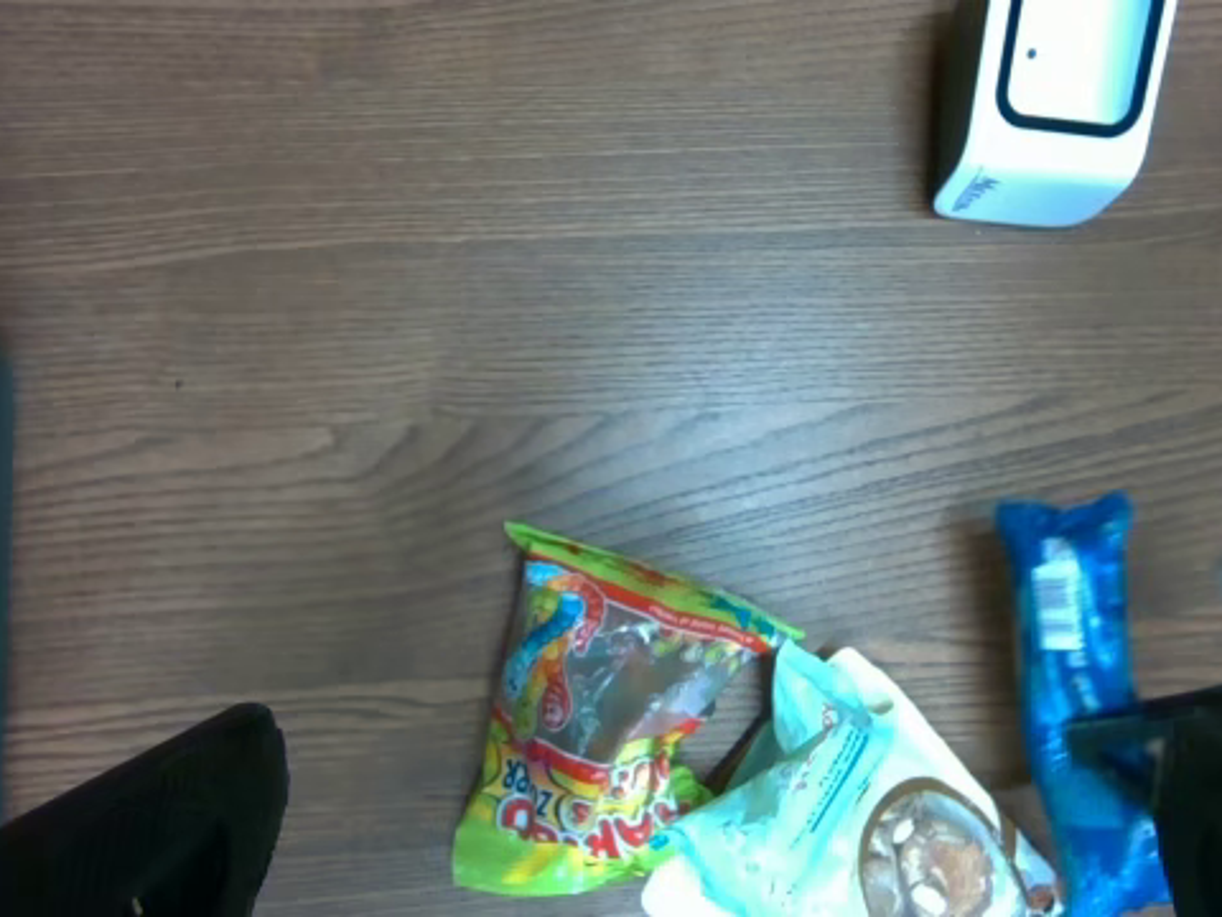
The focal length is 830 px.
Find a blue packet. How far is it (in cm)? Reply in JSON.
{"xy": [1065, 543], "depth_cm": 37.2}
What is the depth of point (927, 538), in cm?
43.2
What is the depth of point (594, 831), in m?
0.363
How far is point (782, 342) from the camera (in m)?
0.429
